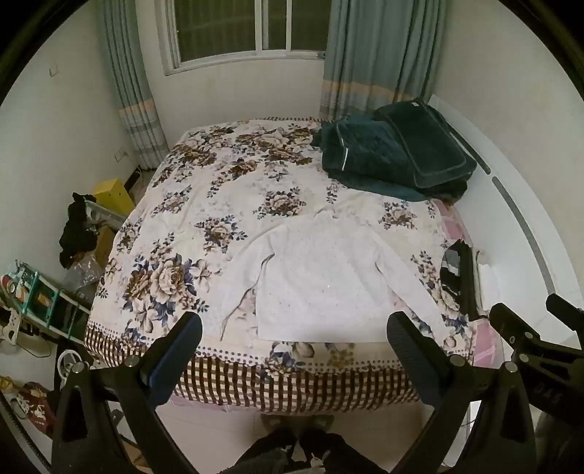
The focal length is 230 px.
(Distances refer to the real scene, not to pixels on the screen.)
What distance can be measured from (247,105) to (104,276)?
155.9 cm

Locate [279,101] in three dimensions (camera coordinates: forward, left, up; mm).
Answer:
(1482, 113, 1130)

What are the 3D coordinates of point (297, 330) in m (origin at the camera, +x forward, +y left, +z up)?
(0.660, -0.012, -0.258)

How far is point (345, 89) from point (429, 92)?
0.67 meters

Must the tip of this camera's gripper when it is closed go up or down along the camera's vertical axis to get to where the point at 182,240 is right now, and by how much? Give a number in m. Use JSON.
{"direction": "up", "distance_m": 0.062}

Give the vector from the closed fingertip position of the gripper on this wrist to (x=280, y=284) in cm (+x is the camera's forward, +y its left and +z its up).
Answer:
(61.8, 4.4, -9.3)

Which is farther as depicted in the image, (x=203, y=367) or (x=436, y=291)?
(x=436, y=291)

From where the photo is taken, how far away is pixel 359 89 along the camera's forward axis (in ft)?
4.28

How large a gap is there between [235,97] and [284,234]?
1340 millimetres

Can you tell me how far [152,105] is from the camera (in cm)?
135.5

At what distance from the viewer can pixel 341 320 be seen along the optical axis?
26.87 inches

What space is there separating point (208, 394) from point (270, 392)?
194mm

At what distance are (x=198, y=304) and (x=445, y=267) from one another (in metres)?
0.96

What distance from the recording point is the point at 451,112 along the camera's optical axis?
0.99 metres

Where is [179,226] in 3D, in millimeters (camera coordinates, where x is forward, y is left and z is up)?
(868, 485, 85)

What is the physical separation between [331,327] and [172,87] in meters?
2.04

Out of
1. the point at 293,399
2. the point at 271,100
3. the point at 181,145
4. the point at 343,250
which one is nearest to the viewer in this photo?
the point at 293,399

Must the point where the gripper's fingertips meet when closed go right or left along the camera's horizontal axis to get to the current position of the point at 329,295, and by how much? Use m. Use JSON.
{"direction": "right", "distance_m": 0.119}

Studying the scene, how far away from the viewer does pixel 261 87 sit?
4.539ft

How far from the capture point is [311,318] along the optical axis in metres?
0.68

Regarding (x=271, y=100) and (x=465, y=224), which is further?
(x=271, y=100)

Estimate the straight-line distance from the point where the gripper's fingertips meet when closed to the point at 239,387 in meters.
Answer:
0.58

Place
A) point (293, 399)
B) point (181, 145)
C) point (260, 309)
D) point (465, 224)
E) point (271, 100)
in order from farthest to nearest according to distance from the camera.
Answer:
point (271, 100)
point (181, 145)
point (465, 224)
point (260, 309)
point (293, 399)

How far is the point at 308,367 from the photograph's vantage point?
591 mm

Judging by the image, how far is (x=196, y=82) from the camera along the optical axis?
1.30 meters

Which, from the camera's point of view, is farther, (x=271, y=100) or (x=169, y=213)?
(x=271, y=100)

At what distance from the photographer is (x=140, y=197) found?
166.4cm
